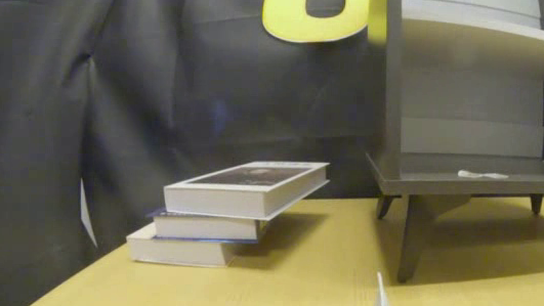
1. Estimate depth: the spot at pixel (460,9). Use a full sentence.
In this image, the depth of the spot at pixel (460,9) is roughly 0.555 m.
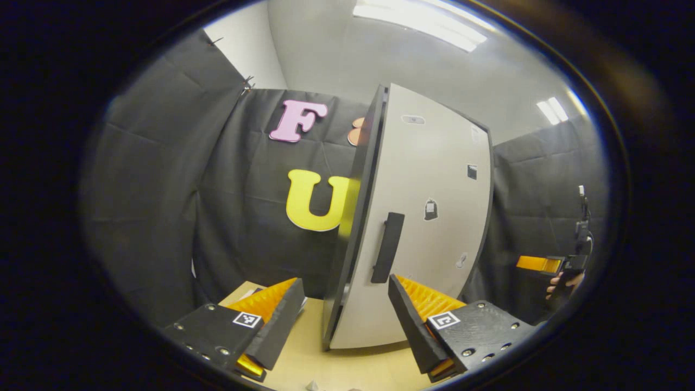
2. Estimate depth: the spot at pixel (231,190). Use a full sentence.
In this image, the depth of the spot at pixel (231,190) is roughly 0.759 m.
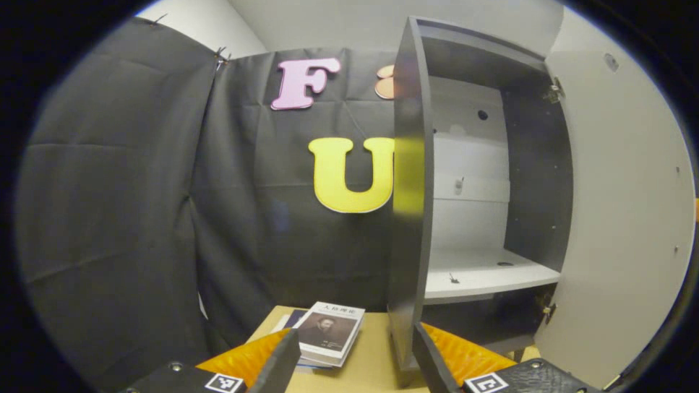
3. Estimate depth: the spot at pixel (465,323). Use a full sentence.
In this image, the depth of the spot at pixel (465,323) is roughly 0.493 m.
